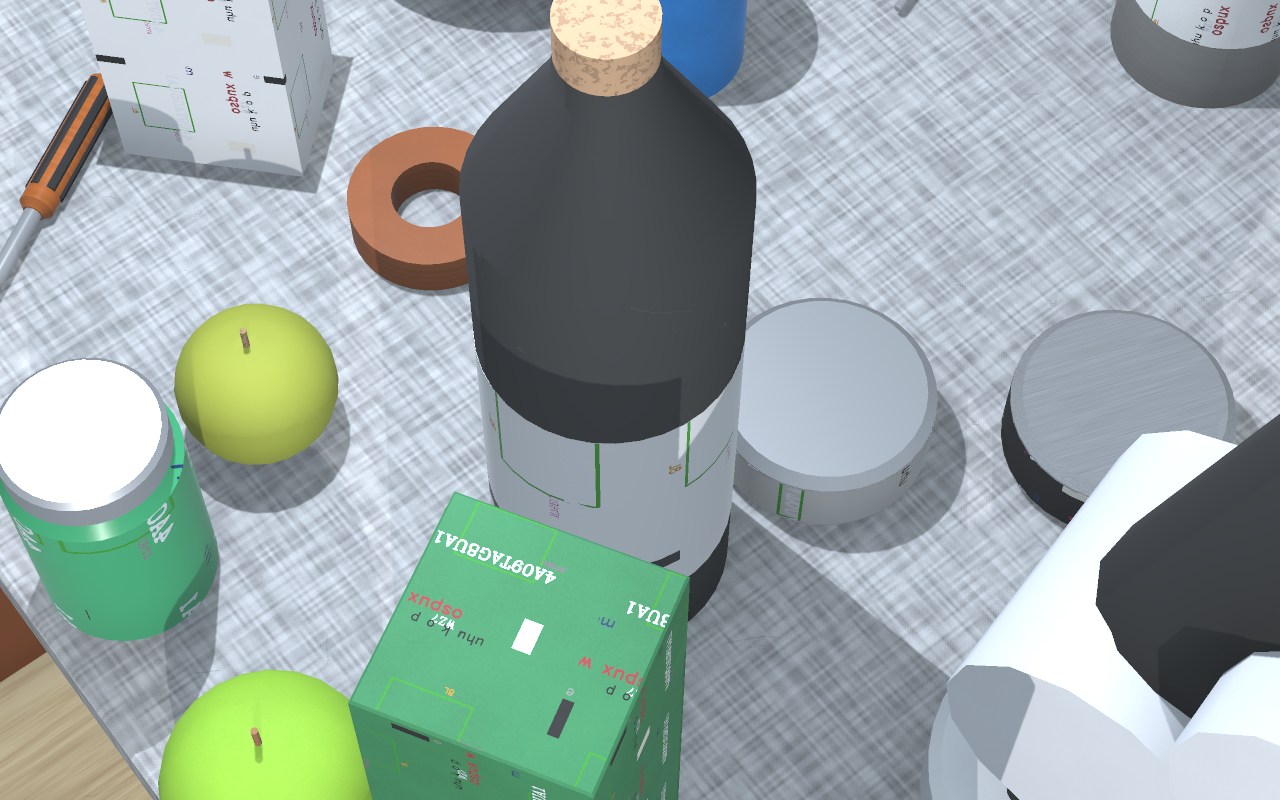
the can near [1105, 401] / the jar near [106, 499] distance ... 36.8 centimeters.
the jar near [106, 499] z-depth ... 79.7 centimeters.
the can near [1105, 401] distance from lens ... 89.9 centimeters.
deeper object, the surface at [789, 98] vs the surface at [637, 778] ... The surface at [789, 98].
